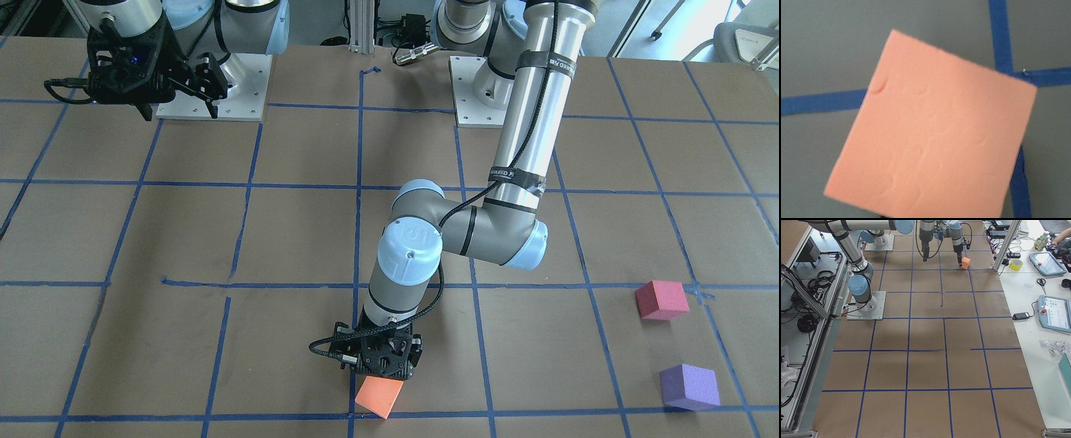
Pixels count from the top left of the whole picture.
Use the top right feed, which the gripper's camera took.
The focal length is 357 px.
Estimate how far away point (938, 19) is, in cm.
20.3
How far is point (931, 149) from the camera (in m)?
0.133
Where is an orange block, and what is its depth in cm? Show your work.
Pixel: (933, 138)
Endpoints: (858, 111), (1012, 173)
Size in the image = √((1012 - 858)² + (173 - 111)²) = 166 px
Physical size ≈ 6.2 cm
Depth = focal length × physical size / size in the image = 357 × 6.2 / 166 = 13.3 cm
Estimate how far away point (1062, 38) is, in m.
0.210
